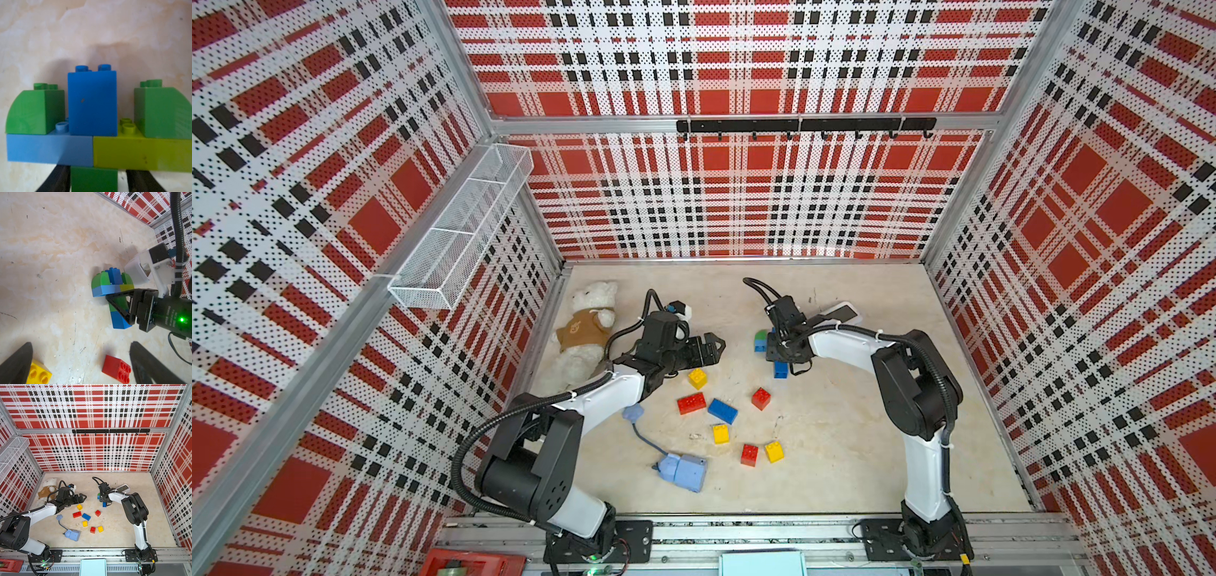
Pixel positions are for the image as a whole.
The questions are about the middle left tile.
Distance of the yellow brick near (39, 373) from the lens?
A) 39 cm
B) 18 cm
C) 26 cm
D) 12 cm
D)
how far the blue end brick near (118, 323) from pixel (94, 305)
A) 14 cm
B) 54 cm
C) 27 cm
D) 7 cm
D)
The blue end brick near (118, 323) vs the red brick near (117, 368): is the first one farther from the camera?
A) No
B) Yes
B)
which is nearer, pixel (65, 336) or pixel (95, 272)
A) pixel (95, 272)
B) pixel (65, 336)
B)
